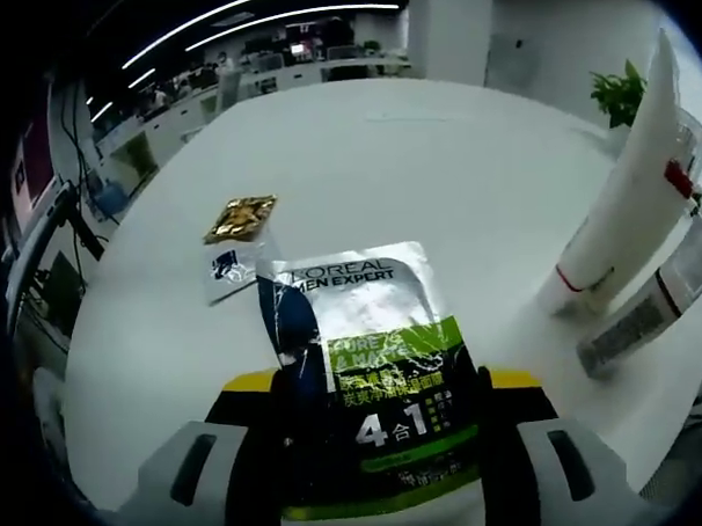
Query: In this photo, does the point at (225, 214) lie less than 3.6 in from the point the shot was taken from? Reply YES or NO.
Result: NO
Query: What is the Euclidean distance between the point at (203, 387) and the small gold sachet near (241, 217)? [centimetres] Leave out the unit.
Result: 15.7
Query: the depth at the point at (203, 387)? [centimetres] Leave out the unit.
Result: 11.9
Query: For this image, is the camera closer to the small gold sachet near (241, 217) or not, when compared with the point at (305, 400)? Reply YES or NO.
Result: NO
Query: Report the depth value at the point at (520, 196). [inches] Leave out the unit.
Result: 8.2
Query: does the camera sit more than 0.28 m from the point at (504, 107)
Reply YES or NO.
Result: YES
